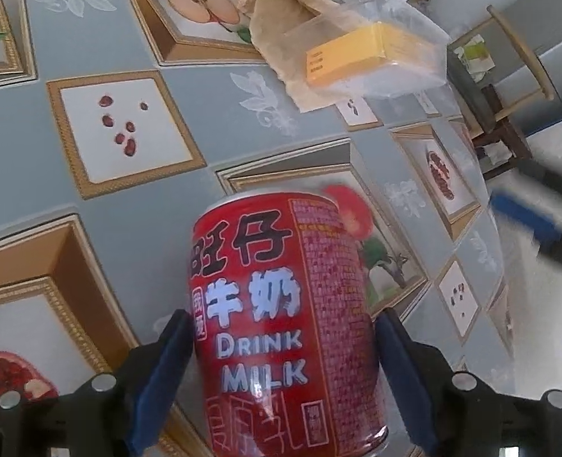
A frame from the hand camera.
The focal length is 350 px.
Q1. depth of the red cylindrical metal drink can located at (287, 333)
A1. It's about 9.4 centimetres away.

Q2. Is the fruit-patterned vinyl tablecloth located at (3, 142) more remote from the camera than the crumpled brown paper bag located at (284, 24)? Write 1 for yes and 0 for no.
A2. 0

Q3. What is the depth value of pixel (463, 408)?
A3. 6.5 centimetres from the camera.

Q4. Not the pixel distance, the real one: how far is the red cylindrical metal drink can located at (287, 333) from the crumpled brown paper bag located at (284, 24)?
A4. Around 24.9 centimetres.

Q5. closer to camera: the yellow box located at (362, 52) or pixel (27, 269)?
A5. Pixel (27, 269) is nearer.

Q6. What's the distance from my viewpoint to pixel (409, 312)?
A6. It's roughly 23.7 centimetres from the lens.

